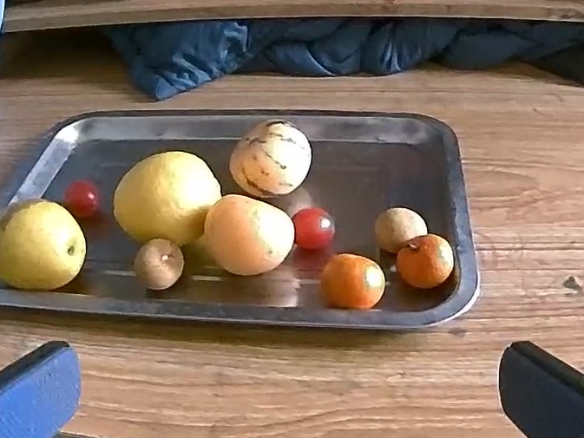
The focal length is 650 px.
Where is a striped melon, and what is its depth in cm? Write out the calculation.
Location: (272, 158)
Endpoints: (248, 133), (295, 188)
Size in pixels = √((295 - 248)² + (188 - 133)²) = 72 px
Physical size ≈ 4.5 cm
Distance = focal length · physical size / size in pixels = 650 · 4.5 / 72 = 40.6 cm
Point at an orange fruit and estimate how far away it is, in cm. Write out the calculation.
Location: (250, 234)
Endpoints: (204, 221), (288, 255)
Size in pixels = √((288 - 204)² + (255 - 221)²) = 91 px
Physical size ≈ 4.9 cm
Distance = focal length · physical size / size in pixels = 650 · 4.9 / 91 = 35.0 cm
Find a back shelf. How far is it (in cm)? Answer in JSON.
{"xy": [543, 2], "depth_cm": 49.7}
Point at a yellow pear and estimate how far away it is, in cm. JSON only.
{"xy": [31, 245], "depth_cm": 33.0}
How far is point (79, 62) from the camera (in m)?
0.61
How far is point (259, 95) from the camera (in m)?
0.53
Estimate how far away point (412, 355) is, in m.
0.31
